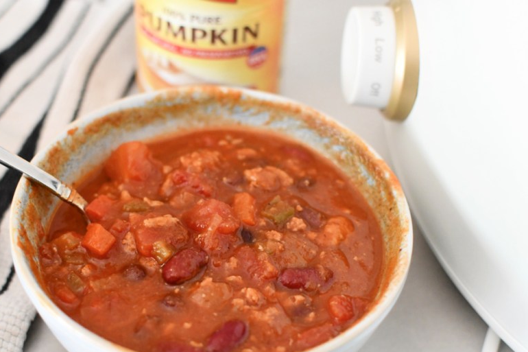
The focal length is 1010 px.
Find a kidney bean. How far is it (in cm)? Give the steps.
Position in the image: (305, 278)
Opposite edges: (278, 279), (332, 276)
Span in the image = √((332 - 278)² + (279 - 276)²) = 54 px
Physical span ≈ 2.0 cm
Depth = focal length × physical span / span in the image = 1010 × 2.0 / 54 = 37.4 cm
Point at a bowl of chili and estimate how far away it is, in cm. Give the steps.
Position in the image: (213, 245)
Opposite edges: (13, 243), (411, 248)
Span in the image = √((411 - 13)² + (248 - 243)²) = 398 px
Physical span ≈ 14.9 cm
Depth = focal length × physical span / span in the image = 1010 × 14.9 / 398 = 37.8 cm
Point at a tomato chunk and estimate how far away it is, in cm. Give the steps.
Position in the image: (158, 232)
Opposite edges: (134, 232), (188, 232)
Span in the image = 188 - 134 = 54 px
Physical span ≈ 2.0 cm
Depth = focal length × physical span / span in the image = 1010 × 2.0 / 54 = 37.4 cm
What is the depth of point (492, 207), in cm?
36.7
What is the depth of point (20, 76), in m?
0.509
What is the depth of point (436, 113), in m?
0.394
